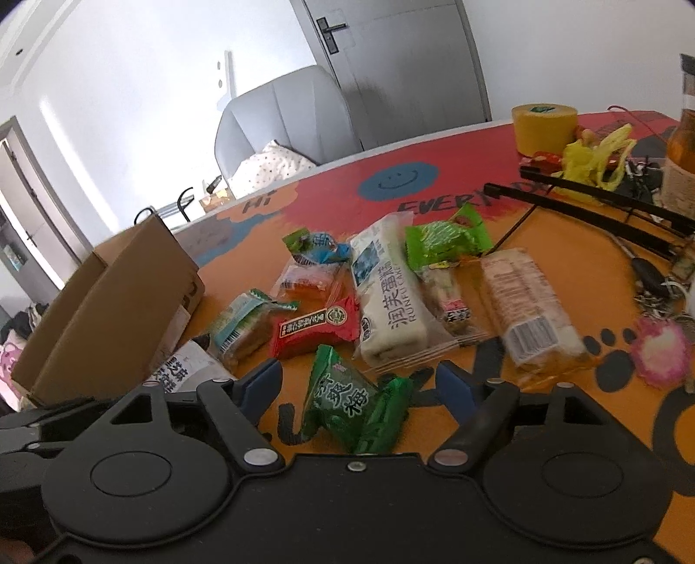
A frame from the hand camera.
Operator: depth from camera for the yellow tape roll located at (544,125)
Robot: 26.9 centimetres
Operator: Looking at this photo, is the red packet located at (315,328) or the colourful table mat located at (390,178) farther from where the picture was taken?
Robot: the colourful table mat
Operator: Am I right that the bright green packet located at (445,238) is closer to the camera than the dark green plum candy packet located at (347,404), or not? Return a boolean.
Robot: false
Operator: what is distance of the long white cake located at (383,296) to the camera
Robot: 18.6 centimetres
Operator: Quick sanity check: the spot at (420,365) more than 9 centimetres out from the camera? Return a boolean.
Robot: true
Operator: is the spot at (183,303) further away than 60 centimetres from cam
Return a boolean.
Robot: false
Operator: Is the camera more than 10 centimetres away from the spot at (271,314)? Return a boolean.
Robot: true
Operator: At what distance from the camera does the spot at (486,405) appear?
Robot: 7.7 centimetres
